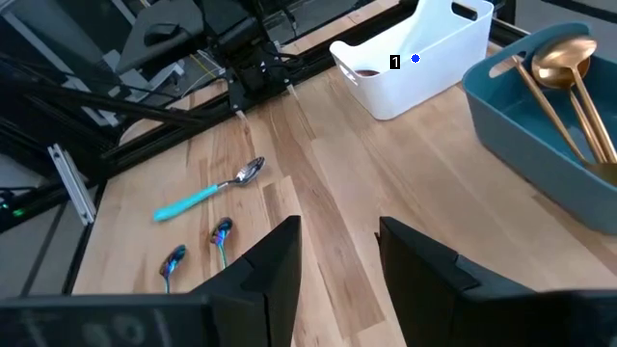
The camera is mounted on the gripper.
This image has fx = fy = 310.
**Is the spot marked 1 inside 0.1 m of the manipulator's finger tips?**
No

